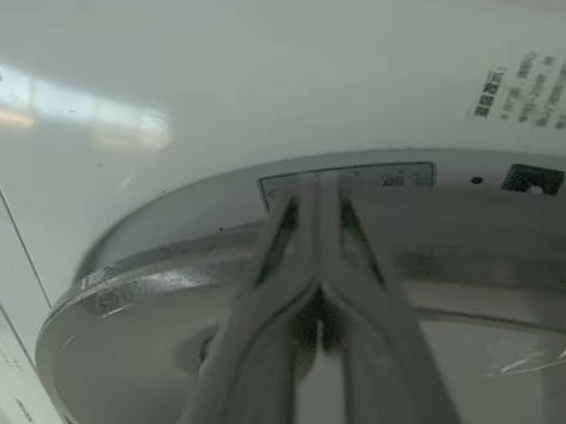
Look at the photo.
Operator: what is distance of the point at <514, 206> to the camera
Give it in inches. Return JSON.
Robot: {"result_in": 8.4}
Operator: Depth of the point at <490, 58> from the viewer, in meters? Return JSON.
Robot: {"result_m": 0.194}
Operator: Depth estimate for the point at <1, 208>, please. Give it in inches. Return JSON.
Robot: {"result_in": 12.5}
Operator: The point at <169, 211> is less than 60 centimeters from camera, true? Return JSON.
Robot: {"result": true}
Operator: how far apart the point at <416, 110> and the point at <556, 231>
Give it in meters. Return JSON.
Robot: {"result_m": 0.062}
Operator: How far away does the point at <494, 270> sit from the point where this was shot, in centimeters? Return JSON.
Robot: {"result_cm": 20.1}
